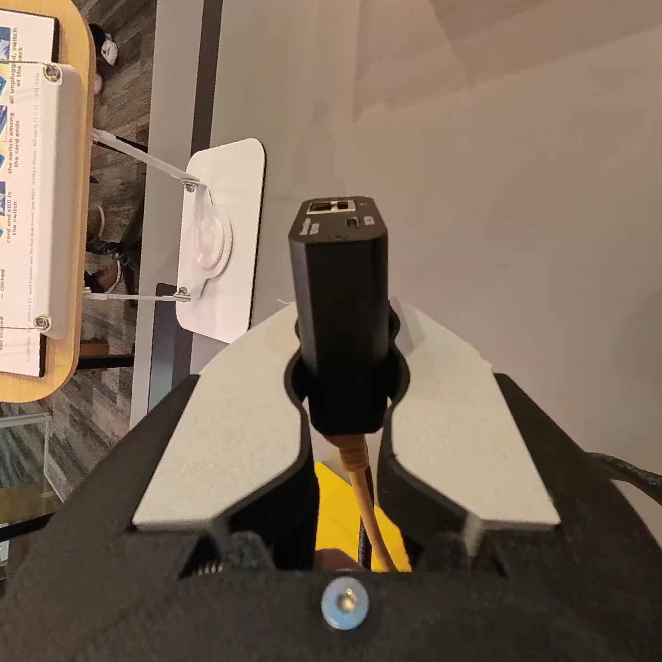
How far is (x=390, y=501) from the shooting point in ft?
0.24

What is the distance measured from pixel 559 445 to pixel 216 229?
44.7cm

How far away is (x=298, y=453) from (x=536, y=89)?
0.880ft

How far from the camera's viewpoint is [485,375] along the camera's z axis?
0.295ft

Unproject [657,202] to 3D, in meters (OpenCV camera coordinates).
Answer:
(0.170, -0.066, 0.191)

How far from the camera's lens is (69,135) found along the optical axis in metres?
0.32

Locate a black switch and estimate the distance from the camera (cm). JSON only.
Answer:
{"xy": [339, 289], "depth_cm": 8.4}

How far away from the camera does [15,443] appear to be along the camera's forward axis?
469.6 centimetres

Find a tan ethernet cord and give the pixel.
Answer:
(361, 498)

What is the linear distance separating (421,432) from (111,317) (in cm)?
295.7

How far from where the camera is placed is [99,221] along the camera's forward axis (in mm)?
2773

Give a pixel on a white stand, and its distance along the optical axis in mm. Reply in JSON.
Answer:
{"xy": [222, 240], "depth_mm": 451}

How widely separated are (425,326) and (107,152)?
3.24 m

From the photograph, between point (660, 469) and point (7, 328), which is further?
point (7, 328)

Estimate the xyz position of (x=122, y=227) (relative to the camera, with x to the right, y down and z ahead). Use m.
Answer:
(-1.302, -0.656, 2.514)

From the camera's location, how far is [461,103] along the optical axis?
265 millimetres

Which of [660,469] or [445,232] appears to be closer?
[660,469]

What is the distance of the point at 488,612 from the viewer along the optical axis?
47 mm

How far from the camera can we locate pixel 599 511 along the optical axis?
2.39 inches
